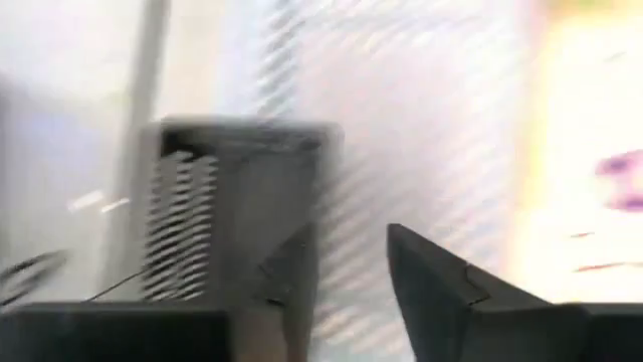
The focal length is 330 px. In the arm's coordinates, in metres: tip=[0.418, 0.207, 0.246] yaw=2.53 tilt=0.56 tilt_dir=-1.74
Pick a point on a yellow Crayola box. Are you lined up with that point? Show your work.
Yellow Crayola box: pixel (577, 242)
Going straight down, the gripper lands at: (394, 235)
Gap right in the picture ~ 0.168 m
Gap up in the picture ~ -0.006 m
Picture right, in the arm's axes = (cos(yaw), sin(yaw)) = (cos(2.53), sin(2.53)) = (-0.819, 0.574)
Picture up, in the arm's axes = (-sin(yaw), cos(yaw)) = (-0.574, -0.819)
Move = gap right * picture right + gap up * picture up = 0.168 * (-0.819, 0.574) + (-0.006) * (-0.574, -0.819) = (-0.134, 0.101) m
New position = tip + move = (0.418, 0.207) + (-0.134, 0.101) = (0.284, 0.308) m
Distance to move = sqrt((-0.134)**2 + 0.101**2) = 0.168 m
Lined up (within 0.02 m)? 0.168 >= 0.02, so no
